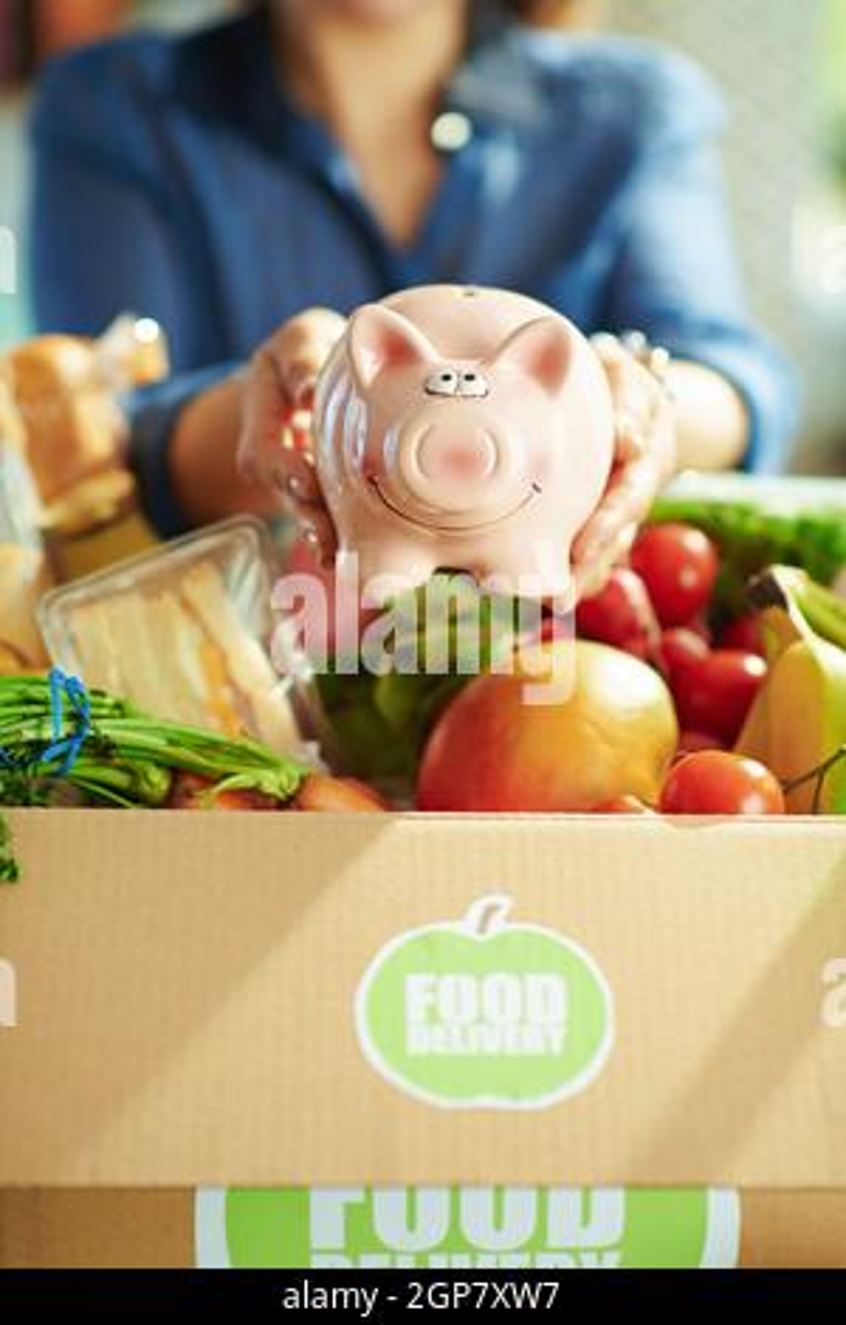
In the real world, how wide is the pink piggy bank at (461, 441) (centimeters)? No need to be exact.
My estimate is 11 cm.
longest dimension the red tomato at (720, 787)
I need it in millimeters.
46 mm.
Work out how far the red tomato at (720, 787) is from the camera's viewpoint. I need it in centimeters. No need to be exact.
Maybe 104 cm.
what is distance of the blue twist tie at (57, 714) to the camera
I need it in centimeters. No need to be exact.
103 cm.
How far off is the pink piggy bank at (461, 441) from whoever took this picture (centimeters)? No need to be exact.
The pink piggy bank at (461, 441) sits about 96 cm away.
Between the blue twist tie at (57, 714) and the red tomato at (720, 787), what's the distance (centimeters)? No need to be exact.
27 cm or so.
